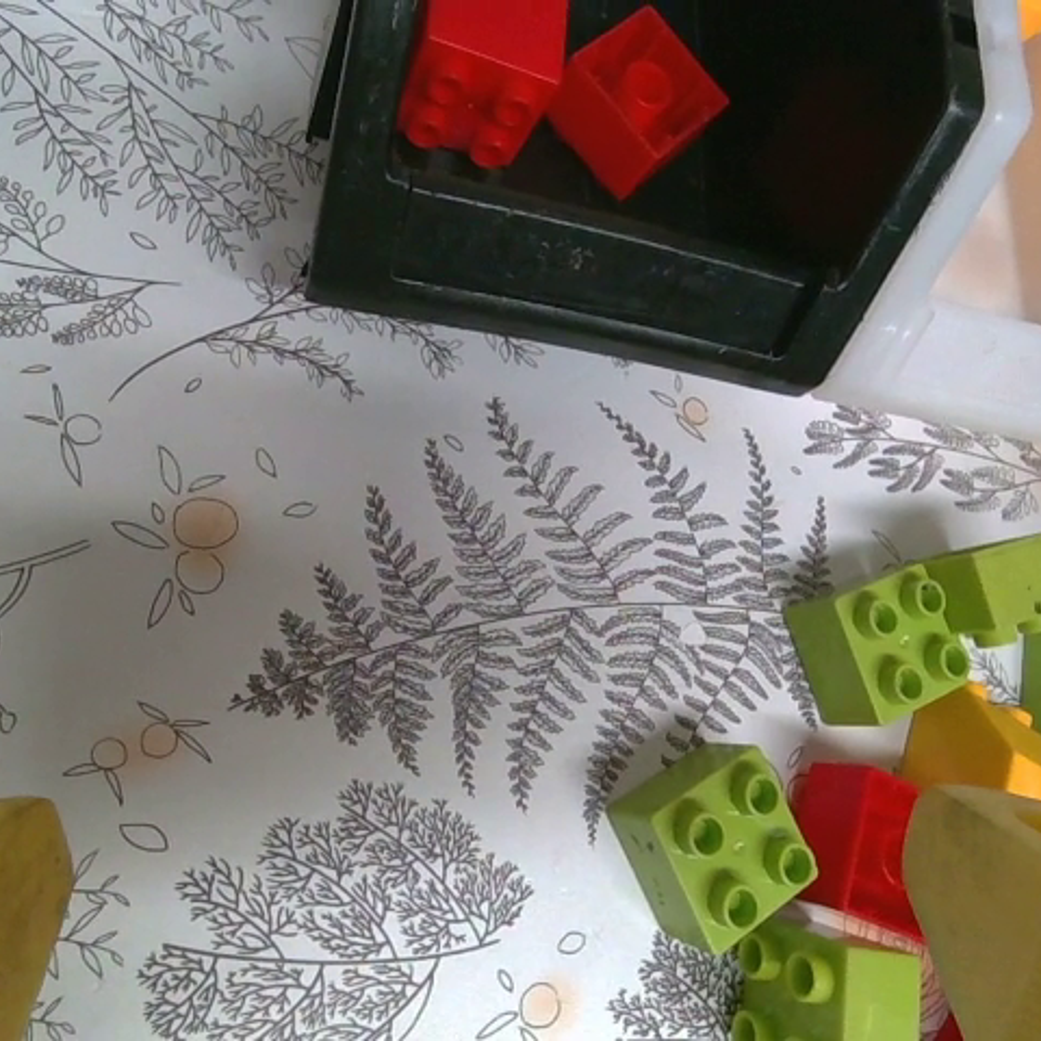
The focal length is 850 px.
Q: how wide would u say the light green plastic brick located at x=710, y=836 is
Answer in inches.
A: 1.4 inches
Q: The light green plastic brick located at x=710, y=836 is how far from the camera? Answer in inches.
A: 6.8 inches
